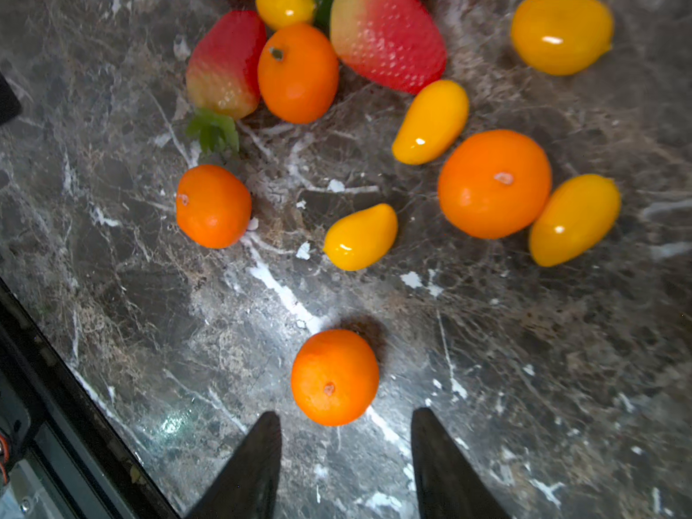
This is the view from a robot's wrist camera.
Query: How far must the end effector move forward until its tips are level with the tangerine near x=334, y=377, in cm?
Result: 3.8
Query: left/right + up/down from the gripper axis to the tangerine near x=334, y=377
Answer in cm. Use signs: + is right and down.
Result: (-0.4, 2.1)
